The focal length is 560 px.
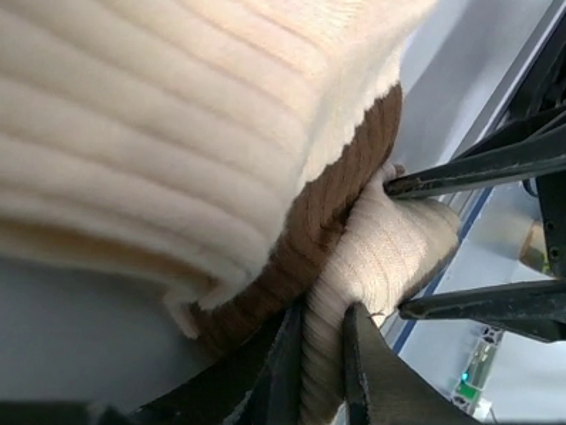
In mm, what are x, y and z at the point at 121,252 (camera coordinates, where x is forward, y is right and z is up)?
(89, -25, -6)

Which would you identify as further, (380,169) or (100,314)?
(380,169)

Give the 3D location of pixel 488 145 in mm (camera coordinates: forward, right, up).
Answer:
(187, 71, 23)

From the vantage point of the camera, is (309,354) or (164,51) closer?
(164,51)

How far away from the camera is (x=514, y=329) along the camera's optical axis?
0.18m

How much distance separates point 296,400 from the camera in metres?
0.12

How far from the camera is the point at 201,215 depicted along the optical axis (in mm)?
93

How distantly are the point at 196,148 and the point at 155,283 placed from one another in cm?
3.0

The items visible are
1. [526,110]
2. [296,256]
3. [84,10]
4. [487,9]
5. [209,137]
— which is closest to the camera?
[84,10]

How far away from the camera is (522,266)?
2.592 ft

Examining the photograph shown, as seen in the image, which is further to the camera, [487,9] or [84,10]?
[487,9]

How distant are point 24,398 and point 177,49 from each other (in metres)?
0.06

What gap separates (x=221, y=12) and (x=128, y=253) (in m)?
0.04

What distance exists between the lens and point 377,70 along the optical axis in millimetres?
130

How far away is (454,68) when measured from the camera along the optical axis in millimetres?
206

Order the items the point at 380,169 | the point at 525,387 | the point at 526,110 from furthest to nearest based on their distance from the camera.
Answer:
the point at 525,387 → the point at 526,110 → the point at 380,169

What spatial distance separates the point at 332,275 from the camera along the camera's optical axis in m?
0.14

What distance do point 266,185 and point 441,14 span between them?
0.11 m

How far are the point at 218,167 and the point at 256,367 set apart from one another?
0.112 feet

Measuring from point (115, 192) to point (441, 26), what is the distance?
0.13 m

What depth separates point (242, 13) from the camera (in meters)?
0.09

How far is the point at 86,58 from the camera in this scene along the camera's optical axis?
0.07m

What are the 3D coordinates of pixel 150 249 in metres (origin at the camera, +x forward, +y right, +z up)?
(0.091, -0.021, -0.006)
